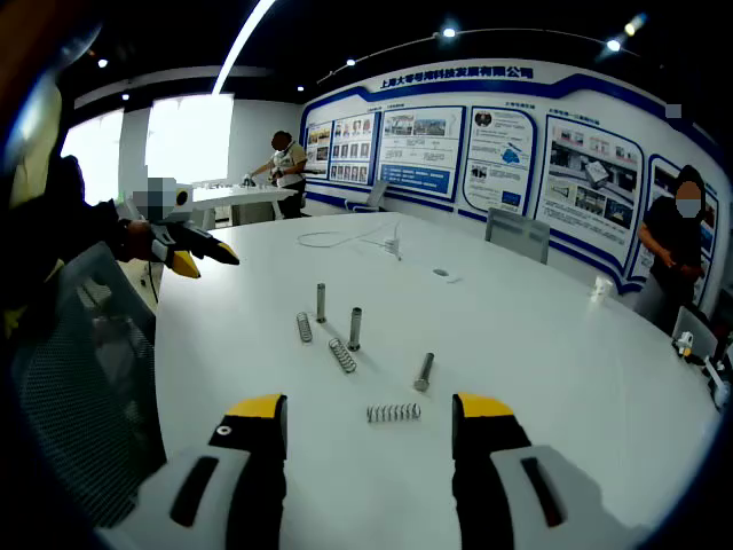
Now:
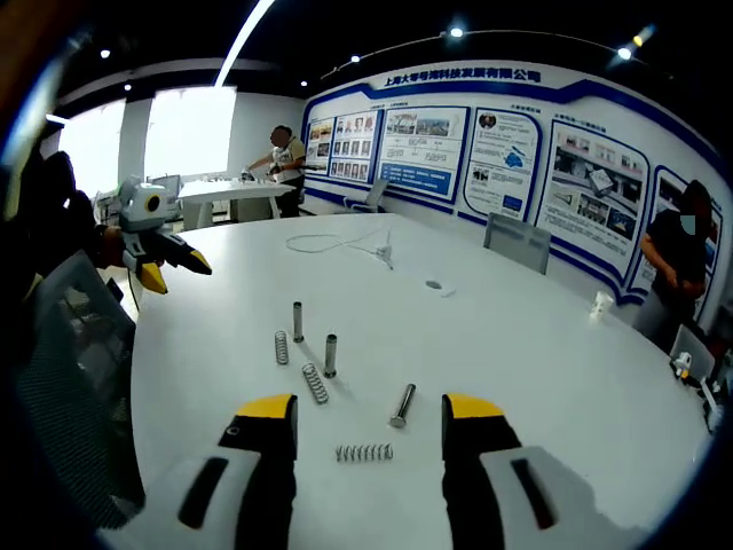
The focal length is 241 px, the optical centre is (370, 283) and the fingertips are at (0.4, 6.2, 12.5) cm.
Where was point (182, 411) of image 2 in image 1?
[211, 391]
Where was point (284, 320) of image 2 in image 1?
[305, 304]
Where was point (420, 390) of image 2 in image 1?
[437, 360]
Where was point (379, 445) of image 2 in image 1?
[407, 404]
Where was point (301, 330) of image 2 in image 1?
[324, 311]
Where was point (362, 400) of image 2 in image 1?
[386, 369]
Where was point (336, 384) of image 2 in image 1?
[361, 355]
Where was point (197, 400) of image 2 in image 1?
[226, 377]
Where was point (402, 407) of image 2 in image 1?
[424, 372]
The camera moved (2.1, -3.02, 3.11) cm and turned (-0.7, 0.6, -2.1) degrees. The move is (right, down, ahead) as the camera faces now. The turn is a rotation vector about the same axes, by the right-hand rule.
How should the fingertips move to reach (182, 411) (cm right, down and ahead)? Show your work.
In image 1: (211, 391)
Lens distortion: too large to triangulate
Depth ~ 17.0 cm
Right of the camera ~ -20.0 cm
Down from the camera ~ 13.7 cm
Offset = (right, down, depth) - fingertips = (-20.0, 13.7, 17.0) - (0.4, 6.2, 12.5) = (-20.4, 7.5, 4.5) cm
Between the fingers? no
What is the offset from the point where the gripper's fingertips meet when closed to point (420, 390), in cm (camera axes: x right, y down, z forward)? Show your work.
In image 1: (437, 360)
Lens distortion: too large to triangulate
Depth ~ 26.8 cm
Right of the camera ~ 6.1 cm
Down from the camera ~ 12.9 cm
Offset = (right, down, depth) - fingertips = (6.1, 12.9, 26.8) - (0.4, 6.2, 12.5) = (5.7, 6.7, 14.3) cm
Between the fingers? no
